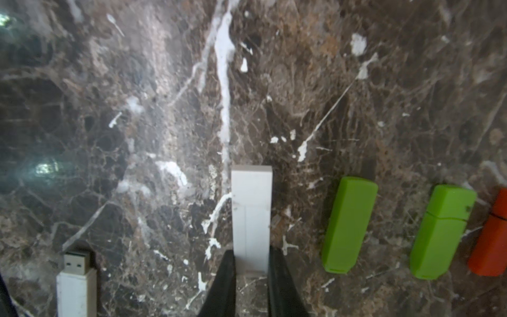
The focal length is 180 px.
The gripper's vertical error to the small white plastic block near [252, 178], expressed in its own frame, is 4.6 cm up.
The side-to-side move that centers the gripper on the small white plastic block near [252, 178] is 0.1 cm to the left.
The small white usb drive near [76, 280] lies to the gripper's left.
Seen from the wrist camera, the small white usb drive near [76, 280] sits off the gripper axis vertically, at 2.3 cm down.
